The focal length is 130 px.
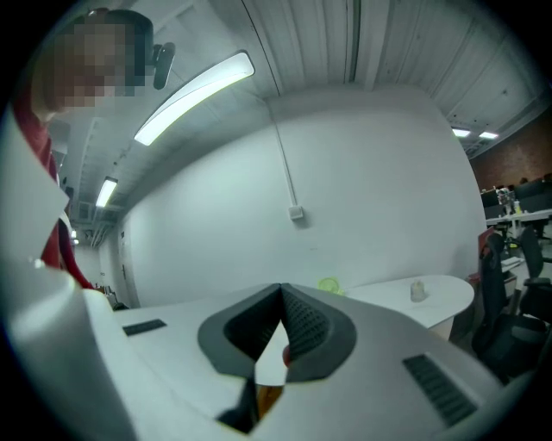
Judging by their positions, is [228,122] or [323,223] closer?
[323,223]

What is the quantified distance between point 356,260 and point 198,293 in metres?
1.420

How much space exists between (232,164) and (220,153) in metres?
0.230

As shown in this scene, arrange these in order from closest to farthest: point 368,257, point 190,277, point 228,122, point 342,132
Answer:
point 368,257 → point 342,132 → point 190,277 → point 228,122

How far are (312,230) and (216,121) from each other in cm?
161.2

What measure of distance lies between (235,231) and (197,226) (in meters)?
0.440

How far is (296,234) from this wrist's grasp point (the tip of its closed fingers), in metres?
0.809

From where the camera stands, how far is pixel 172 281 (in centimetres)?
117.0

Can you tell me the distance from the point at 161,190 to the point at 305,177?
6.063 feet

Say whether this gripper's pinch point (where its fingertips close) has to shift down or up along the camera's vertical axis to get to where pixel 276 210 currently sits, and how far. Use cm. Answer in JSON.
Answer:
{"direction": "up", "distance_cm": 11.0}

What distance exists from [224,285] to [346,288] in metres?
0.962

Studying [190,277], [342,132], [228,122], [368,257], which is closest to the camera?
[368,257]

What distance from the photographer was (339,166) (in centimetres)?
87.8

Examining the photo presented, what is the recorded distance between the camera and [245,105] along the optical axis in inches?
44.86

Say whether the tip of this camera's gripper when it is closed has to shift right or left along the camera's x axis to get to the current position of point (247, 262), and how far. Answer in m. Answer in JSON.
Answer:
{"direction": "left", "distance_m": 0.232}

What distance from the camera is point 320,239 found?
2.816 feet

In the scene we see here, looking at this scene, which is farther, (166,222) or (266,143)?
(166,222)

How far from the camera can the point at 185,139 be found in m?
1.321

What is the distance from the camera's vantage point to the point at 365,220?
2.613 feet

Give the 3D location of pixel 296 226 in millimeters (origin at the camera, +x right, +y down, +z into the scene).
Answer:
(124, 62, 909)

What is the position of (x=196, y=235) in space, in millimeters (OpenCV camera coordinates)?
(-798, 168, 1129)

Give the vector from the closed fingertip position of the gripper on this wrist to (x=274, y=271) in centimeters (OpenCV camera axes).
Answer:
(-2.2, 34.0, 80.3)

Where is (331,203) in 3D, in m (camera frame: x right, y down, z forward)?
(0.369, -0.102, 0.866)

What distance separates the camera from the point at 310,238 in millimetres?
876

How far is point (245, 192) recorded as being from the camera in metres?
1.040

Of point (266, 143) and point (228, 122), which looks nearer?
point (266, 143)

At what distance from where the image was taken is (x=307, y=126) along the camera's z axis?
0.974 m
